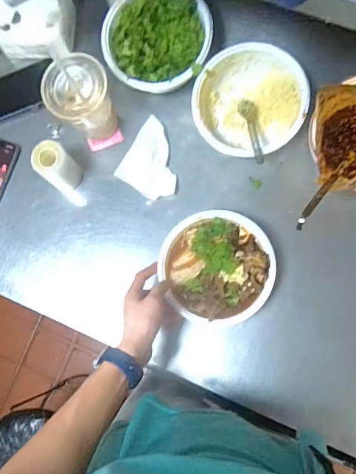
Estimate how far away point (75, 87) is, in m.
0.60
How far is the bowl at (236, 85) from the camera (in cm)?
65.9
